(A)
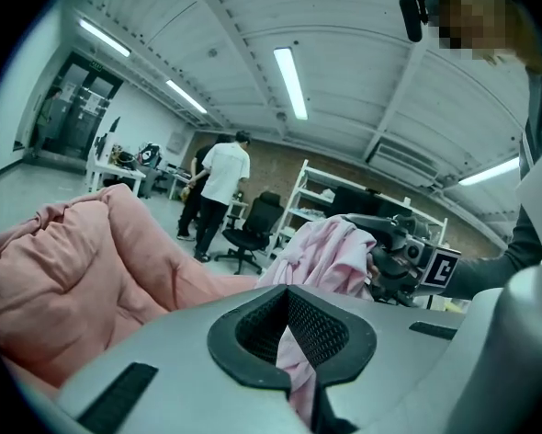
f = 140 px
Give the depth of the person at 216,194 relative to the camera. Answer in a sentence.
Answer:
Along the camera's viewing axis, the person at 216,194 is 1.53 meters out.
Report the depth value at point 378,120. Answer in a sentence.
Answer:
The camera sees point 378,120 at a depth of 1.56 meters.
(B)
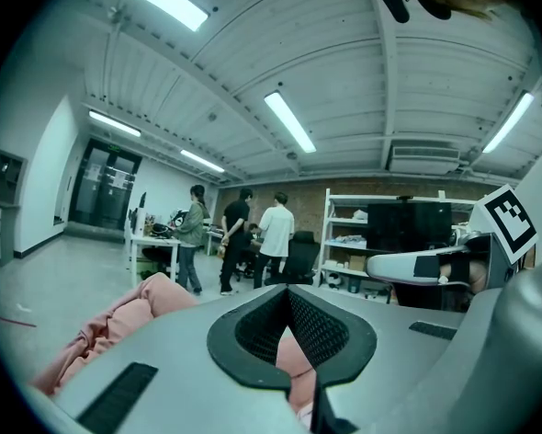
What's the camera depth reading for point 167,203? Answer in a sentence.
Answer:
Seen from the camera, point 167,203 lies at a depth of 4.08 meters.
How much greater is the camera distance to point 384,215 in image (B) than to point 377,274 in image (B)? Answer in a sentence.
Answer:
With point 377,274 in image (B) set to zero depth, point 384,215 in image (B) sits at 1.56 meters.
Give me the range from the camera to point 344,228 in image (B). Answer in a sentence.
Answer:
Along the camera's viewing axis, point 344,228 in image (B) is 2.66 meters out.
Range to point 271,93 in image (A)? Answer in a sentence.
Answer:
The camera sees point 271,93 in image (A) at a depth of 2.06 meters.
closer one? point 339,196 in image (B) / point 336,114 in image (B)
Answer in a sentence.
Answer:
Measured from the camera, the closer of point 339,196 in image (B) and point 336,114 in image (B) is point 336,114 in image (B).
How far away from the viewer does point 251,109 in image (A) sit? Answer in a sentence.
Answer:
The photo places point 251,109 in image (A) at a depth of 2.81 meters.
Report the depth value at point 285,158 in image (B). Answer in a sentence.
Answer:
Relative to the camera, point 285,158 in image (B) sits at a depth of 2.90 meters.
